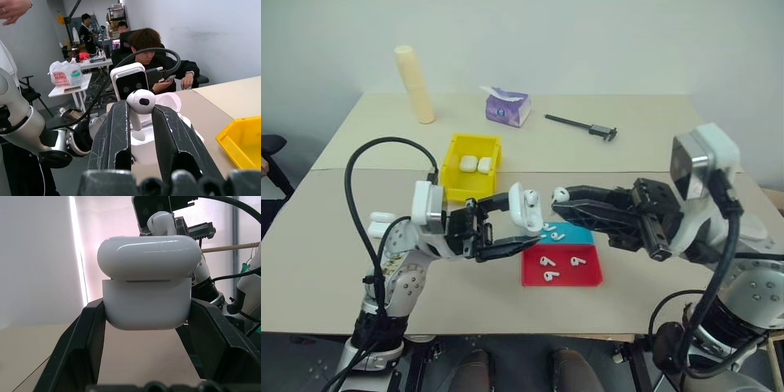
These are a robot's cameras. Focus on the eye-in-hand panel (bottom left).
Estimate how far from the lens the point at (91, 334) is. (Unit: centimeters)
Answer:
6.4 cm
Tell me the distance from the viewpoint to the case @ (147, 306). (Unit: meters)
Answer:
0.088 m
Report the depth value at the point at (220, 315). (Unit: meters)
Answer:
0.071 m
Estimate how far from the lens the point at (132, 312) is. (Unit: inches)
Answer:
3.5 in
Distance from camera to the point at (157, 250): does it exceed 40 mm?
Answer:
yes
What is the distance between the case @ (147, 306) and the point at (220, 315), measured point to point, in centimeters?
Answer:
3.5 cm
